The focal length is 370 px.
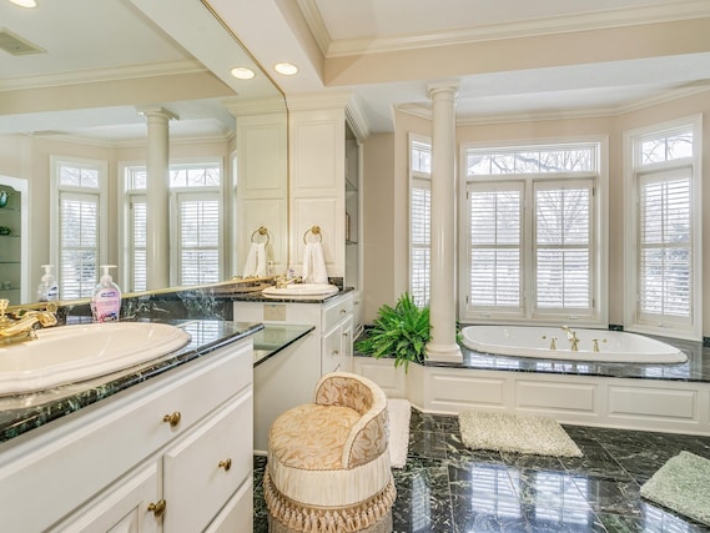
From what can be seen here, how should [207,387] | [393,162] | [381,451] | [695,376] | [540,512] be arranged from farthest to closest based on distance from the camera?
[393,162] > [695,376] > [540,512] > [381,451] > [207,387]

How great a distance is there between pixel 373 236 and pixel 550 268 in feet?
6.59

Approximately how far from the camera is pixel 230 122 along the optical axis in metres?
2.32

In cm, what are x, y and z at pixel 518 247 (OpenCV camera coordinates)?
(184, -21, 413)

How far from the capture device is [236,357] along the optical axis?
1.22 m

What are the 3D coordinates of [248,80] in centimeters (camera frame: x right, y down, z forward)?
(-71, -124, 244)

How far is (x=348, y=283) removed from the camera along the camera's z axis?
372cm

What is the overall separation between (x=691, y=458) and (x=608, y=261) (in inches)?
88.1

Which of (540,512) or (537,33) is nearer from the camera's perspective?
(540,512)

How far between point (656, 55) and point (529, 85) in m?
0.76

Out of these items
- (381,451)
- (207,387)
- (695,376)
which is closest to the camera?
(207,387)

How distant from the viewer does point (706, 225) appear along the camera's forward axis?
3.36 m

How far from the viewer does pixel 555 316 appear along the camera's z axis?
13.2ft

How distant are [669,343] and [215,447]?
13.0ft

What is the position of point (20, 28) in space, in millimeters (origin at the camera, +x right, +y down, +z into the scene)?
(-1010, -720, 1111)

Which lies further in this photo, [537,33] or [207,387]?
[537,33]

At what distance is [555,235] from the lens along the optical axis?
13.3 ft

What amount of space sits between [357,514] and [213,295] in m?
1.42

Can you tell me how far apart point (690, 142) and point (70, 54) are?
4.72 meters

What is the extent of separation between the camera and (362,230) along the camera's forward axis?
3.93 meters

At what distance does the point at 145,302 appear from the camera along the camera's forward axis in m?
1.68

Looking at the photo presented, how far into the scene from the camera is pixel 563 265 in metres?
4.04

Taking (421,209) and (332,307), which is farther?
(421,209)
